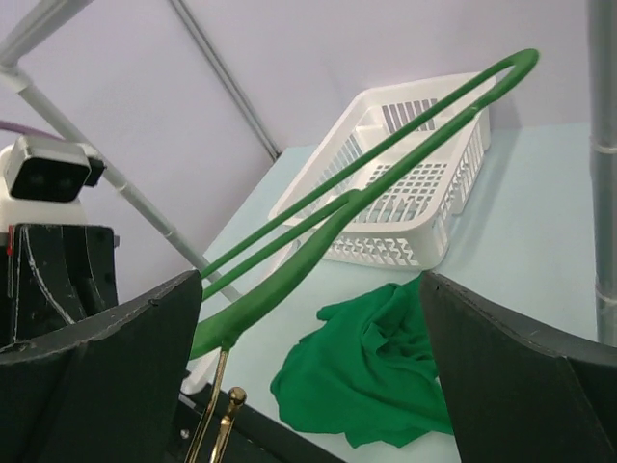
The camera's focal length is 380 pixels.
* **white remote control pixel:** White remote control not visible.
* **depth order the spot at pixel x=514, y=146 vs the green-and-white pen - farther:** Green-and-white pen not found.
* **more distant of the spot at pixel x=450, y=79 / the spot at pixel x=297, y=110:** spot at pixel x=297, y=110
